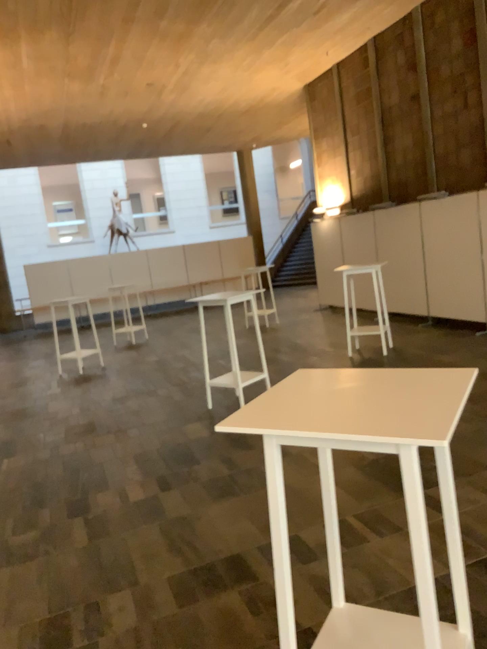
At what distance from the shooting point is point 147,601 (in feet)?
8.72

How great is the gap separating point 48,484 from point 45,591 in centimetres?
149

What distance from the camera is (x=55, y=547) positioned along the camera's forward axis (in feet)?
10.8

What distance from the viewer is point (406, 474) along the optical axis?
1330 millimetres

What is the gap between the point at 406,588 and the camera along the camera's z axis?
2504 mm

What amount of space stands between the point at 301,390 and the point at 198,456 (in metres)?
2.89

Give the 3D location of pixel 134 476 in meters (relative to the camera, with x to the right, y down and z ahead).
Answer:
(-0.82, 1.21, 4.15)

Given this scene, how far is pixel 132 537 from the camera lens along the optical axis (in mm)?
3262

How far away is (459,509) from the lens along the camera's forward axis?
2932 millimetres

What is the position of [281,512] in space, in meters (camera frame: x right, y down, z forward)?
(0.11, 0.53, 1.50)

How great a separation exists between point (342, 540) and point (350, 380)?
1.56 m

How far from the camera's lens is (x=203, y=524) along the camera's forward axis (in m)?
3.28

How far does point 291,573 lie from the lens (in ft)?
8.36

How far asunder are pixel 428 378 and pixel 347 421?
0.37 metres

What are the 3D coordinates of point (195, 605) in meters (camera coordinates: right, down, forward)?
(-0.22, 1.36, 2.57)

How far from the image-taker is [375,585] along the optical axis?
2.51 metres
